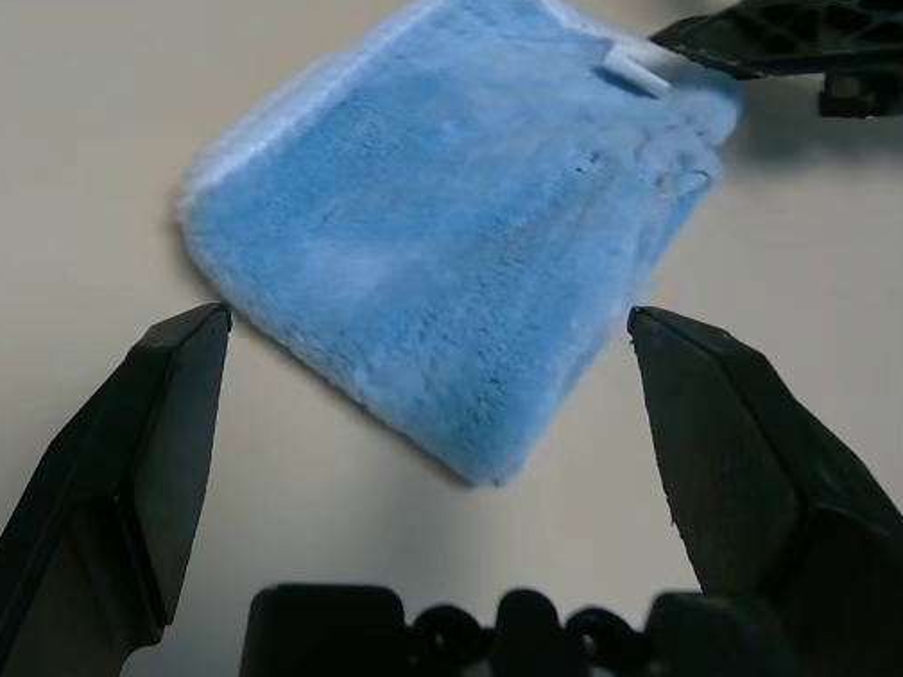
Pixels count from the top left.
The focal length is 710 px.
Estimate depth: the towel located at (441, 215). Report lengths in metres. 0.207
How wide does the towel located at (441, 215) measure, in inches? 4.8
